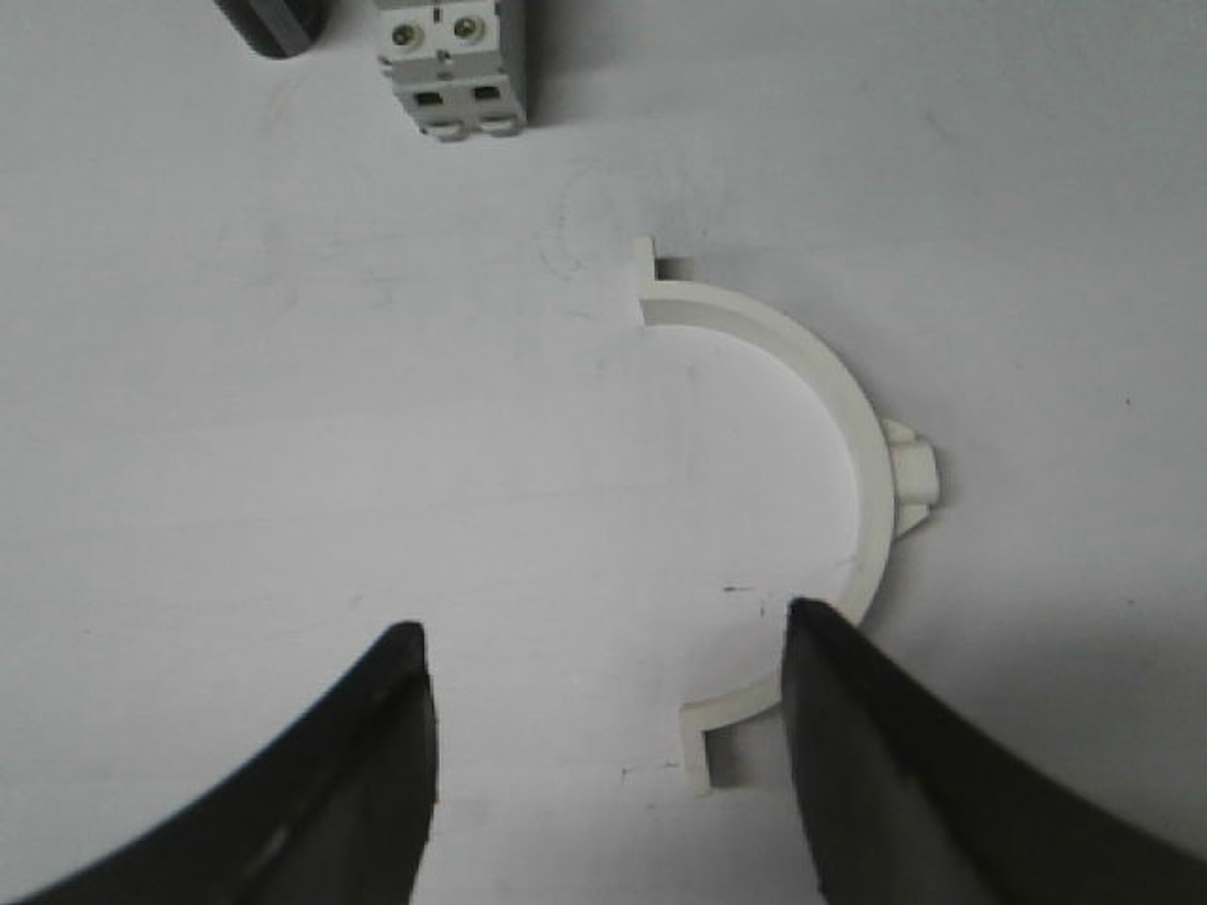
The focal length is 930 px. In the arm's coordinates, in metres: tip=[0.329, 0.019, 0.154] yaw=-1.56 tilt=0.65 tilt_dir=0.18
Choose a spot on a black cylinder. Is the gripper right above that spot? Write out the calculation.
Black cylinder: pixel (278, 29)
Spot straight below the gripper: (686, 690)
Gap right in the picture ≈ -0.121 m
Gap up in the picture ≈ 0.209 m
Picture right, in the arm's axes = (cos(yaw), sin(yaw)) = (cos(-1.56), sin(-1.56)) = (0.011, -1.000)
Picture up, in the arm's axes = (-sin(yaw), cos(yaw)) = (1.000, 0.011)
Move = gap right · picture right + gap up · picture up = -0.121 · (0.011, -1.000) + 0.209 · (1.000, 0.011) = (0.208, 0.123) m
Target = tip + move = (0.329, 0.019) + (0.208, 0.123) = (0.537, 0.142) m
Distance to move = √(0.208² + 0.123²) = 0.242 m
Lined up (within 0.02 m)? 0.242 ≥ 0.02, so no
